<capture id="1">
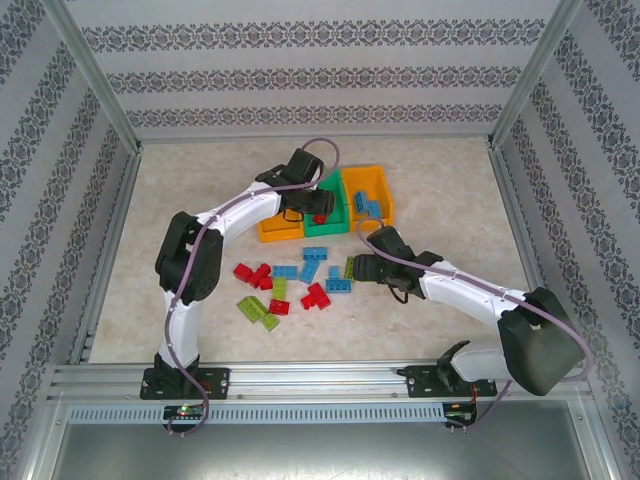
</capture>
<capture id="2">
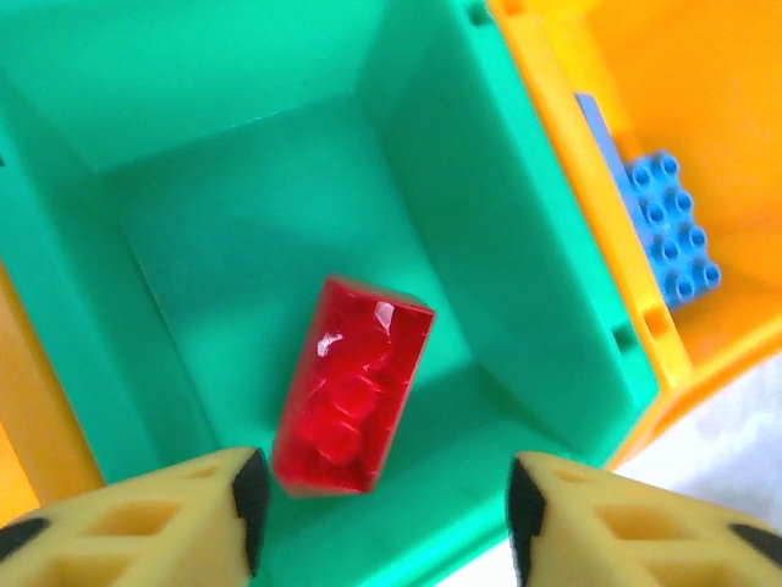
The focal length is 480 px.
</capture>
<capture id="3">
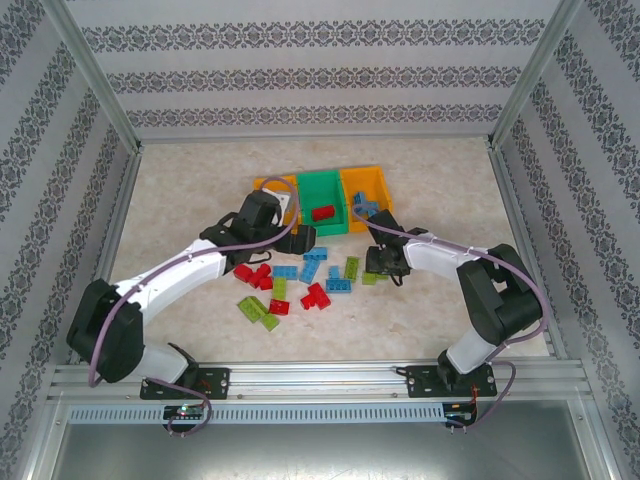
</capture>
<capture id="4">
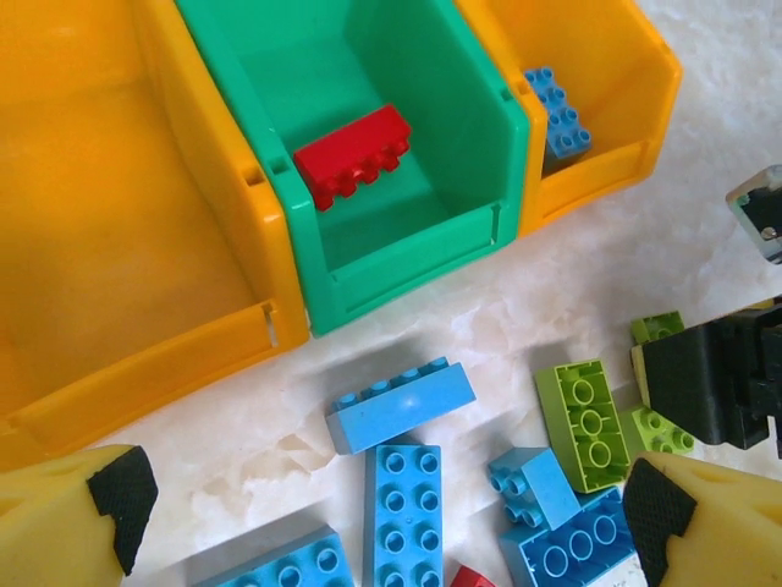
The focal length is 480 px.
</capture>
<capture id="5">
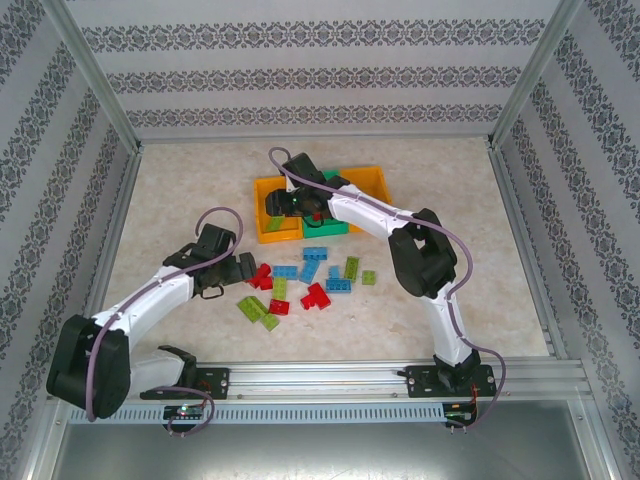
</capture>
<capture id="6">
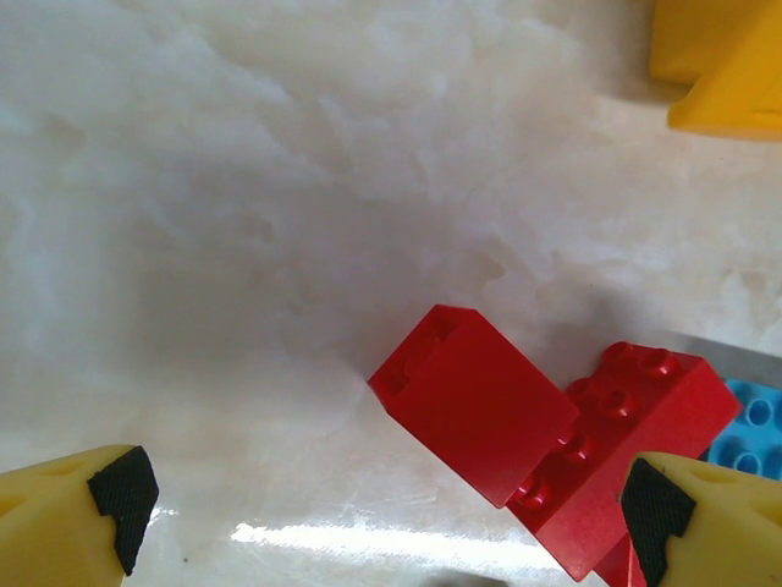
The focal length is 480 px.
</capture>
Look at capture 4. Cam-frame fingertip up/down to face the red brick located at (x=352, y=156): Up.
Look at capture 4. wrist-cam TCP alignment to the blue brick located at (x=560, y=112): Right: 110 millimeters; up: 44 millimeters.
